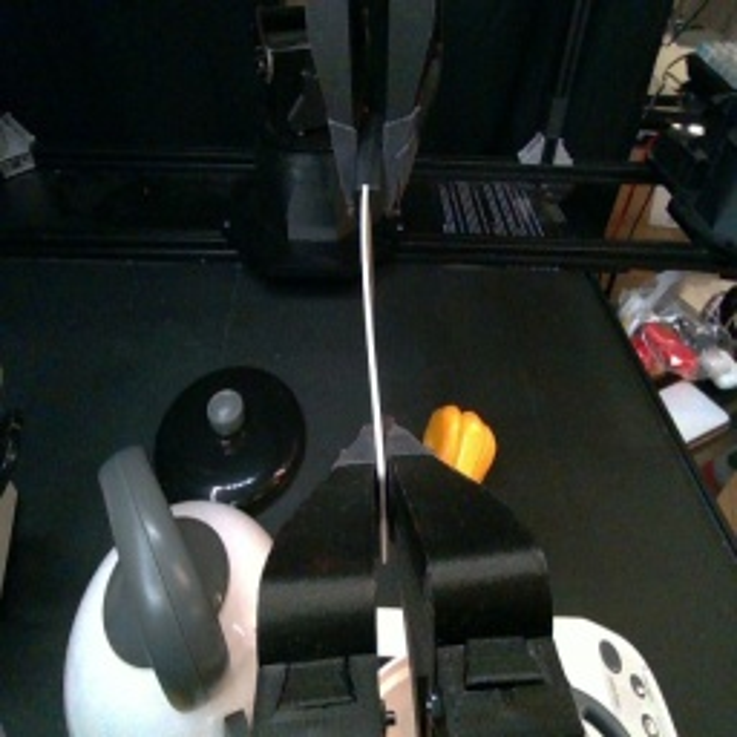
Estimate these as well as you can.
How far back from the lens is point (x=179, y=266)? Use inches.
I'd estimate 18.0 in.
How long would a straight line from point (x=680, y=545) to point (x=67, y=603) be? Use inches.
Roughly 15.2 in.
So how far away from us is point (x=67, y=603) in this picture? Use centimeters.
It's 26.6 cm away.
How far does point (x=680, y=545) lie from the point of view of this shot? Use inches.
Point (x=680, y=545) sits about 11.5 in away.
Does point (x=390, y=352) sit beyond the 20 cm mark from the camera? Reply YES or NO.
YES
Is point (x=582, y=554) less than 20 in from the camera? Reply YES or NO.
YES
